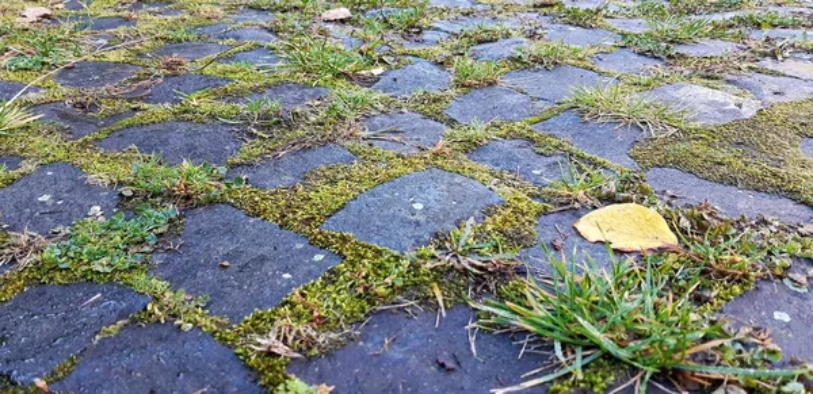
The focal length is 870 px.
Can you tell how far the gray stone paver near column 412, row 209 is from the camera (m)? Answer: 0.592 meters
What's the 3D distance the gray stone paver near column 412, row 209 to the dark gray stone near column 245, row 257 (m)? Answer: 0.120 meters
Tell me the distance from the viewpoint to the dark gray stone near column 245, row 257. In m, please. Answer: 0.543 meters
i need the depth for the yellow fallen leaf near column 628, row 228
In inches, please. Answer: 22.2 inches
